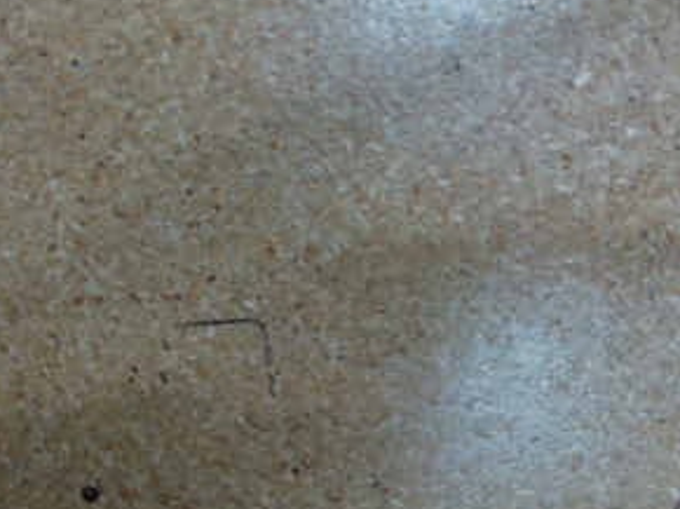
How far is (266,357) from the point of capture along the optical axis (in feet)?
0.45

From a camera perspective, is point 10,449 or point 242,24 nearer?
point 242,24

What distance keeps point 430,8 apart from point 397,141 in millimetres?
23

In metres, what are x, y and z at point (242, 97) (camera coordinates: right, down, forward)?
(-0.018, -0.028, 0.130)

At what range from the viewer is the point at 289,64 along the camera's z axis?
12.8 centimetres

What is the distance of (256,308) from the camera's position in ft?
0.45

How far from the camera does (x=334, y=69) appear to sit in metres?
0.13

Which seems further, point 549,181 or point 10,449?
point 10,449

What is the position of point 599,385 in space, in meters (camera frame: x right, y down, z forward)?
(0.047, 0.024, 0.131)

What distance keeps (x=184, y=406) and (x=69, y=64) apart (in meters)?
0.07

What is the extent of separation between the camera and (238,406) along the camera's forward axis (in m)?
0.14

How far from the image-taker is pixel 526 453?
135 mm

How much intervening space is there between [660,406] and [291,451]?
2.72 inches

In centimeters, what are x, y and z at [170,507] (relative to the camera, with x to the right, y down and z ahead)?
(-3.4, 5.0, 14.5)

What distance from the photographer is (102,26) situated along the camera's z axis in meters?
0.13

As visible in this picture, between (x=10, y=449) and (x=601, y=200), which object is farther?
(x=10, y=449)

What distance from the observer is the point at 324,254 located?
0.435ft

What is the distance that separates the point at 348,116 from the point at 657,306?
65mm

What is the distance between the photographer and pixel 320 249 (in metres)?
0.13

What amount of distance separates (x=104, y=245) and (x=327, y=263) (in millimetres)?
43

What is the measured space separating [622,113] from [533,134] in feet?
0.05
